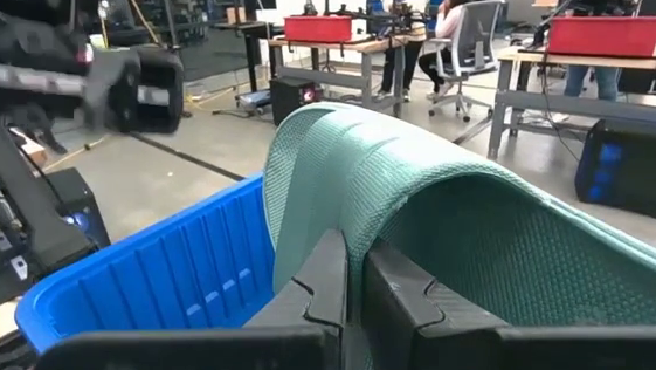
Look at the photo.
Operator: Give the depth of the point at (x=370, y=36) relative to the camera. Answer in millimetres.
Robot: ~3552 millimetres.
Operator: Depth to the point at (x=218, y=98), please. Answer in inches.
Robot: ~193.6 inches.
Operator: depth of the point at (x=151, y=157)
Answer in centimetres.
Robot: ~339.3 centimetres.
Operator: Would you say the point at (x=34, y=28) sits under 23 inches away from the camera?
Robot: Yes.
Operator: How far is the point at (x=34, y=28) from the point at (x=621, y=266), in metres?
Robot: ~0.335 metres.
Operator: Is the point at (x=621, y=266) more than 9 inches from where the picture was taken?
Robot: No.
